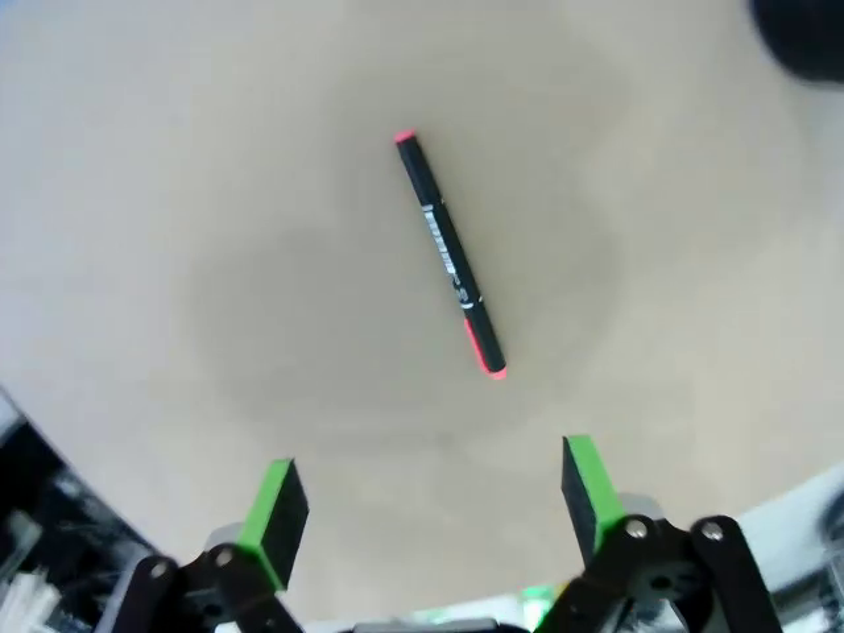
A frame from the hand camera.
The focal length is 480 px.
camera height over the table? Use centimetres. Roughly 21.4 centimeters
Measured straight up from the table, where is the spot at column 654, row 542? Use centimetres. Roughly 15.6 centimeters
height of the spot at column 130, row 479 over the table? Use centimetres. Roughly 0.0 centimeters
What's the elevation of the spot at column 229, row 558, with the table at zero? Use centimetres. Roughly 15.9 centimeters
